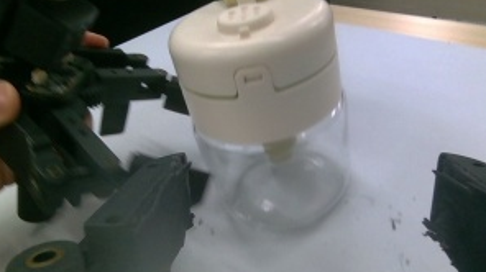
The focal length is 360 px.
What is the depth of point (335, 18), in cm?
50.2
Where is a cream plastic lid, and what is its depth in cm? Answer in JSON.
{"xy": [253, 49], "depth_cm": 13.7}
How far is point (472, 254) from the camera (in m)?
0.082
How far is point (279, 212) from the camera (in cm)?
20.7
